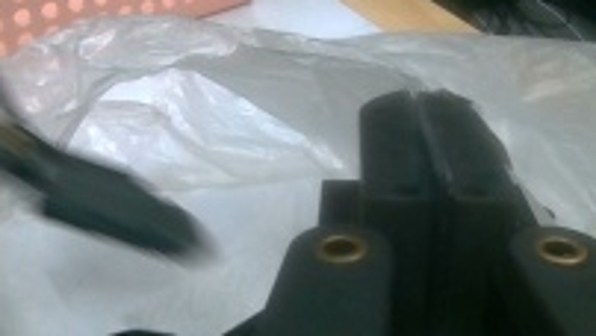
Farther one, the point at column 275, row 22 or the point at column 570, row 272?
the point at column 275, row 22
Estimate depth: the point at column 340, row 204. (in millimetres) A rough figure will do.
roughly 93 mm
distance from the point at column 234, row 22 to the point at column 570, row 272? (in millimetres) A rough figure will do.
roughly 400 mm
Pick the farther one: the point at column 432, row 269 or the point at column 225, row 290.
the point at column 225, row 290
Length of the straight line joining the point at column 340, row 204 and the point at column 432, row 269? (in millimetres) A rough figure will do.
roughly 17 mm
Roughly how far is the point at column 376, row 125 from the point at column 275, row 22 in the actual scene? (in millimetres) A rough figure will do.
roughly 361 mm
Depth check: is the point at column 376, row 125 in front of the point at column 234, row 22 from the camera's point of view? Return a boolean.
true
